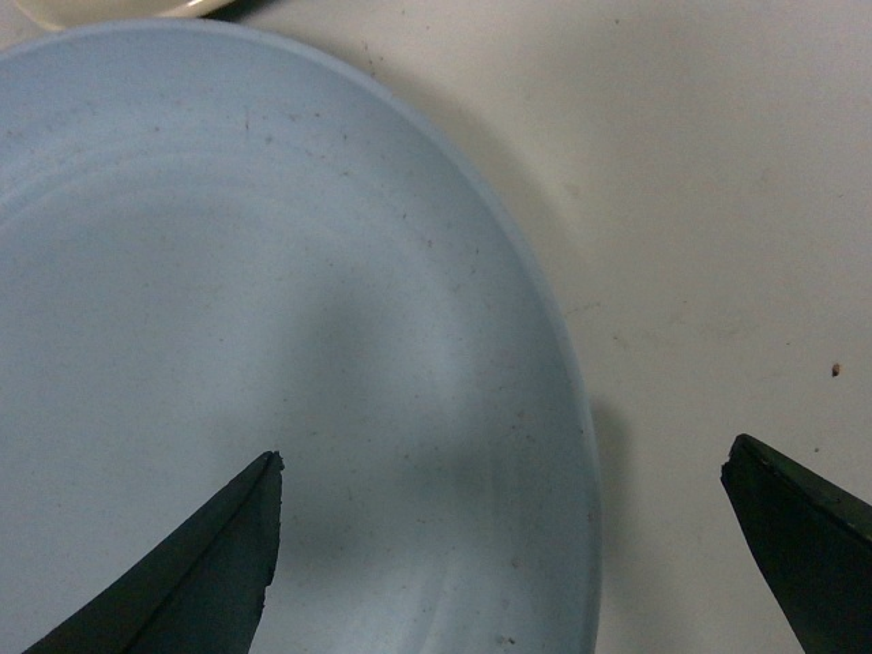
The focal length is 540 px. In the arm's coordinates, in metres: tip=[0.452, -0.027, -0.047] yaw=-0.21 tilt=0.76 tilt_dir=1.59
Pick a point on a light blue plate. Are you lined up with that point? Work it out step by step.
Light blue plate: pixel (255, 262)
Where the gripper would land if lowered vertically: (485, 455)
Error right in the image ≈ -0.058 m
Error up in the image ≈ 0.045 m
Image right, in the arm's axes = (cos(yaw), sin(yaw)) = (cos(-0.21), sin(-0.21)) = (0.978, -0.208)
Image up, in the arm's axes = (-sin(yaw), cos(yaw)) = (0.208, 0.978)
Move = error right · image right + error up · image up = -0.058 · (0.978, -0.208) + 0.045 · (0.208, 0.978) = (-0.047, 0.056) m
New position = tip + move = (0.452, -0.027) + (-0.047, 0.056) = (0.405, 0.029) m
Length of the move = √((-0.047)² + 0.056²) = 0.073 m
Lined up (within 0.02 m)? 0.073 ≥ 0.02, so no
